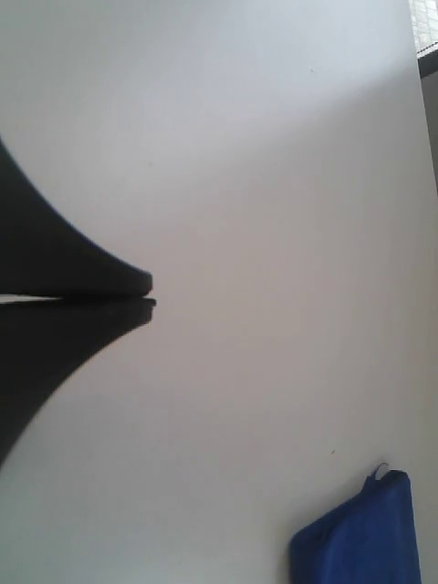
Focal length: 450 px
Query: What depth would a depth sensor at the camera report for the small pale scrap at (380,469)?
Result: It's roughly 45.5 centimetres from the lens.
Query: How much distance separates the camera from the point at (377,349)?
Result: Close to 48.8 centimetres.
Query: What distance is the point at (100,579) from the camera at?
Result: The point at (100,579) sits about 22.8 centimetres away.
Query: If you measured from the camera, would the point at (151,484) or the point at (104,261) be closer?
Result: The point at (104,261) is closer.
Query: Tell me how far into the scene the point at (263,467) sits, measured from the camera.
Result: Somewhere near 32.8 centimetres.
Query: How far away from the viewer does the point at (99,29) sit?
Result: About 26.9 centimetres from the camera.
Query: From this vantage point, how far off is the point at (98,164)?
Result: Roughly 25.7 centimetres from the viewpoint.
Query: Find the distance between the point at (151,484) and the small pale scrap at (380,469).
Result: roughly 28.4 centimetres
